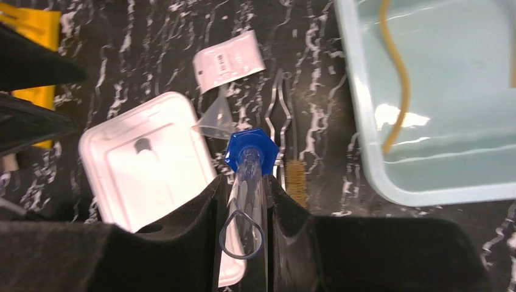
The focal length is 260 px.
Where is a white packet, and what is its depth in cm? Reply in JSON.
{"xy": [228, 61], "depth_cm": 35.9}
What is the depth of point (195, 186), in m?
0.396
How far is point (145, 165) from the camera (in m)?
0.417
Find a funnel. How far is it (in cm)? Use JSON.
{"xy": [213, 126], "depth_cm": 38.3}
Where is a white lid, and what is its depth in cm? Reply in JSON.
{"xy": [144, 152], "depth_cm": 41.5}
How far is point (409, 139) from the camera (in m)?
0.316
